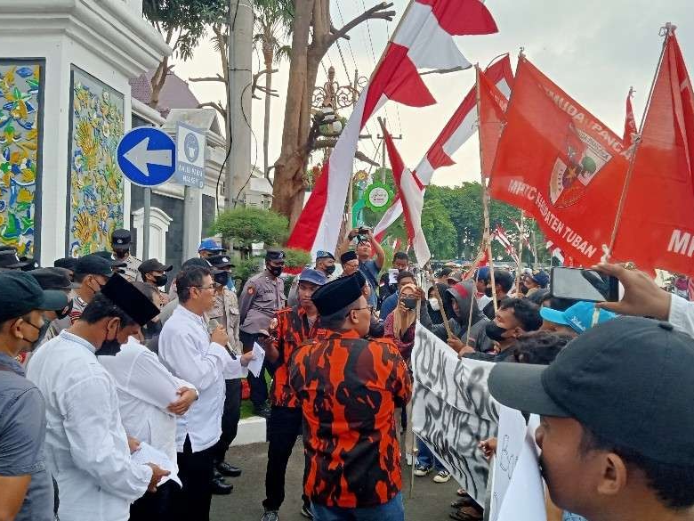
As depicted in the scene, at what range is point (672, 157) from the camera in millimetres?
3425

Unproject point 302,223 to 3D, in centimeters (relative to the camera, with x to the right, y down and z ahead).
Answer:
(-41, -33, 663)

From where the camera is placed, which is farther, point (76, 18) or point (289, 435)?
point (76, 18)

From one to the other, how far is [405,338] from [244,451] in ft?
7.12

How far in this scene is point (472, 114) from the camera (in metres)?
7.32

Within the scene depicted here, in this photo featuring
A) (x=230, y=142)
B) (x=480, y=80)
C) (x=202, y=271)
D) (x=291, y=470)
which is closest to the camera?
(x=202, y=271)

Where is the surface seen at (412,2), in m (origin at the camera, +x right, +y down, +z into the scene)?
(0.54, -2.12, 5.92)

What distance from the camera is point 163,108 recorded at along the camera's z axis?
2691 cm

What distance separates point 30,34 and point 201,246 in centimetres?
267

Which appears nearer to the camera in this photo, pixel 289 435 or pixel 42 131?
pixel 289 435

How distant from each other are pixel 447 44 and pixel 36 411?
4.68 m

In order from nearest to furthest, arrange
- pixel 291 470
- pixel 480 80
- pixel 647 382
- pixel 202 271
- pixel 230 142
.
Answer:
pixel 647 382 < pixel 202 271 < pixel 480 80 < pixel 291 470 < pixel 230 142

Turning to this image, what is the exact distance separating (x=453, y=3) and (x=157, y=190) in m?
8.32

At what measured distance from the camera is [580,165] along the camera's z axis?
482 cm

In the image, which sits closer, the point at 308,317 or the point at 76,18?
the point at 308,317

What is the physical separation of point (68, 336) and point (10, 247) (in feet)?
10.1

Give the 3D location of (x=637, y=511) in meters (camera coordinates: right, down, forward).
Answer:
(0.53, 0.46, 1.31)

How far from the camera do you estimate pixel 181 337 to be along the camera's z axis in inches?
188

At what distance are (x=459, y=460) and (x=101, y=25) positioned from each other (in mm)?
5456

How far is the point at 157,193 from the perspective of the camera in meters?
13.1

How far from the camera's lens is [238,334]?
759 centimetres

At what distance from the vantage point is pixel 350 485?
12.0 feet

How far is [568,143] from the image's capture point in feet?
16.2
